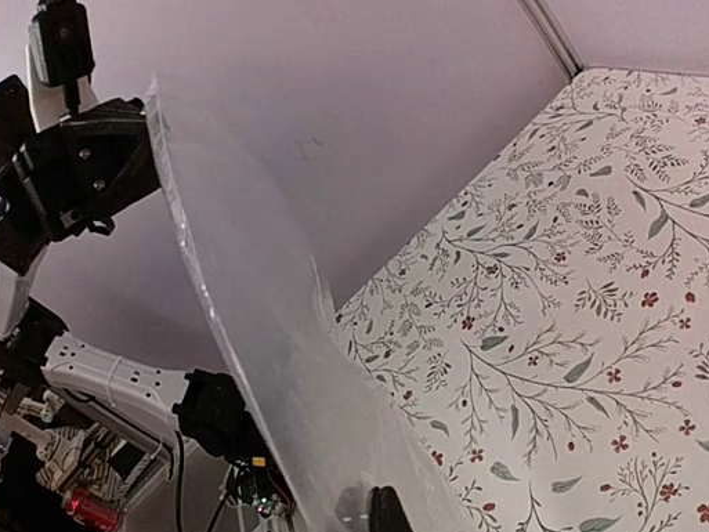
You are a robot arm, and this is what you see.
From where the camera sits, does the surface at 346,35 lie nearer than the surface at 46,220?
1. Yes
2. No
2

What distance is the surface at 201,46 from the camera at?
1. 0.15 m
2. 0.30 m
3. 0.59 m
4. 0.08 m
3

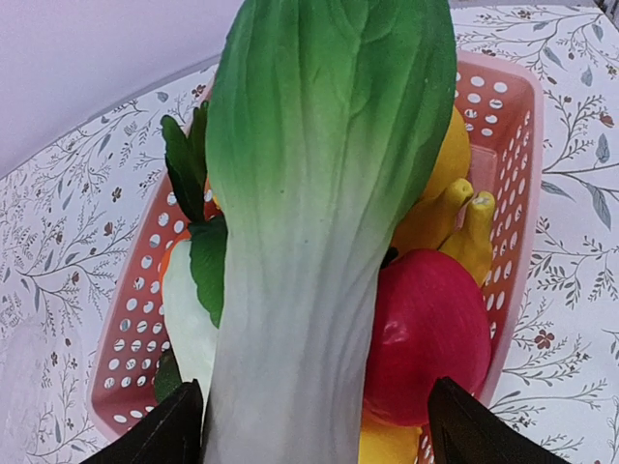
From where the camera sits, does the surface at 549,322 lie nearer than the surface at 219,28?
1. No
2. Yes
2

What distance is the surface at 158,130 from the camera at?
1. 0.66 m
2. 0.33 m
2

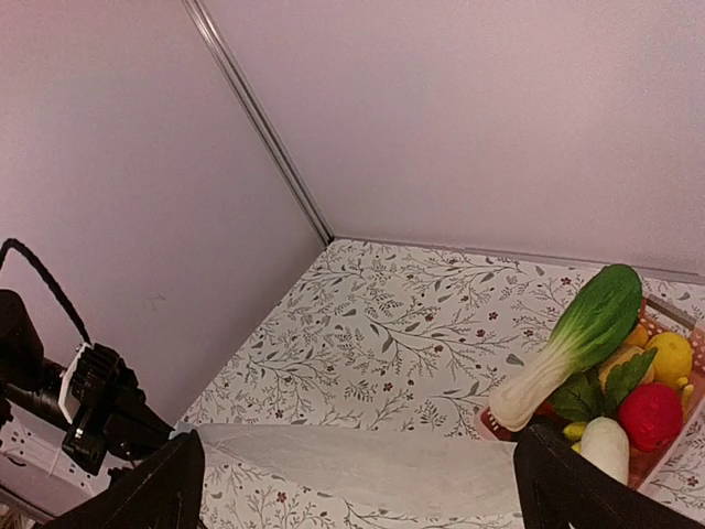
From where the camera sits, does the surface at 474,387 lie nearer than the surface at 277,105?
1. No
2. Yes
2

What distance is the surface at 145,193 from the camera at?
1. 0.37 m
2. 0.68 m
2

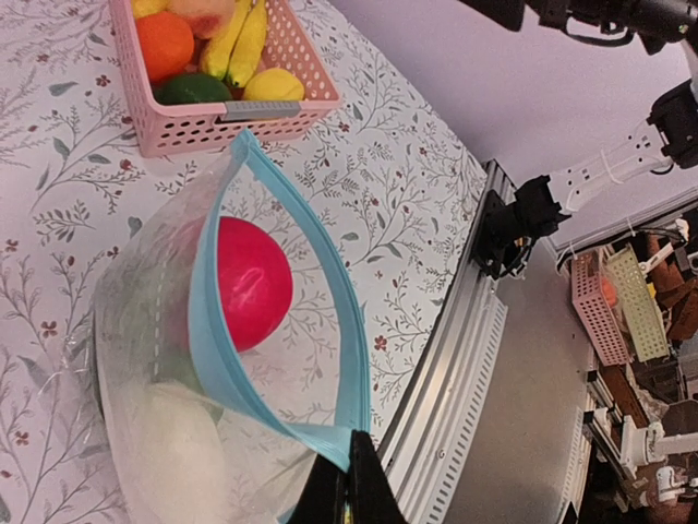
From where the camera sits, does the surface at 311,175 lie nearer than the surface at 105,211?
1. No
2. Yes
1

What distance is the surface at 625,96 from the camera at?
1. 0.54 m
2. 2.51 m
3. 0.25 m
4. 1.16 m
1

